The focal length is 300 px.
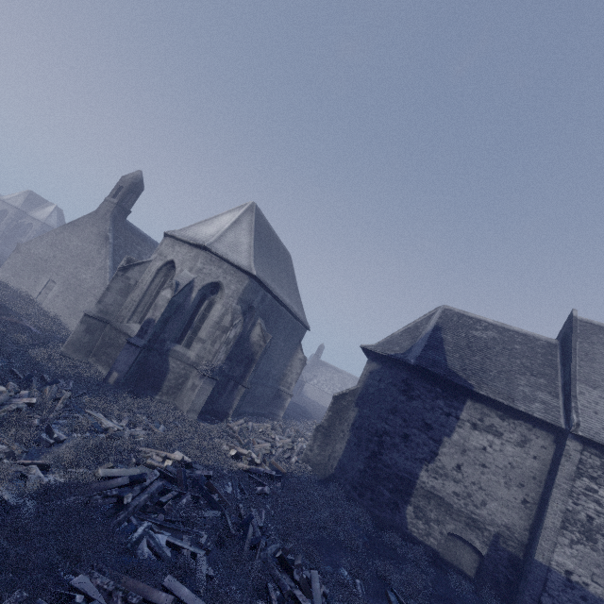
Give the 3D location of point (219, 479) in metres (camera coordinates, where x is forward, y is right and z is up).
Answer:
(9.66, -2.64, -5.69)

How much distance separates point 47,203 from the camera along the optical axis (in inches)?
2549

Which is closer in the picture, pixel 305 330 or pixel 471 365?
pixel 471 365

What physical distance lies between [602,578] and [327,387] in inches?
2309

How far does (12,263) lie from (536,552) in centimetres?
3742

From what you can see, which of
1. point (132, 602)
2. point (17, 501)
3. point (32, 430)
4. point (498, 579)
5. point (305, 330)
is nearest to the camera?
point (132, 602)

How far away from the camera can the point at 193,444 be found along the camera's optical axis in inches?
430

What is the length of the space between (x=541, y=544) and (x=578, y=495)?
218 cm

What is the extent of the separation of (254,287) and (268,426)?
8994mm

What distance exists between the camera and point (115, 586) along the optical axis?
4.49 metres

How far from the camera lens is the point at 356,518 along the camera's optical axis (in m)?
12.3

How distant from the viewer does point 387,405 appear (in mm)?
14727

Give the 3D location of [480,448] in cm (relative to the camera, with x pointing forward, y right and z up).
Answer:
(1270, 752, -617)

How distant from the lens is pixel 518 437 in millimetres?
12445

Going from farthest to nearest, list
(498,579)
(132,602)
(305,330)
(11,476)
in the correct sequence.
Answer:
(305,330)
(498,579)
(11,476)
(132,602)

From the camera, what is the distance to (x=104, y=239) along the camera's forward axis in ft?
74.4

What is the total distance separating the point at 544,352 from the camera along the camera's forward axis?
15312 mm

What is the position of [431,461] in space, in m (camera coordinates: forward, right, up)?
(13.07, 5.62, -6.88)

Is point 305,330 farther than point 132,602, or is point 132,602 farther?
point 305,330

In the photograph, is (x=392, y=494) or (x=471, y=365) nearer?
(x=392, y=494)

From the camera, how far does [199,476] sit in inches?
342

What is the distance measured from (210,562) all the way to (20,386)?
7.50 meters

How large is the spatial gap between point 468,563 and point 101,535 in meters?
13.6
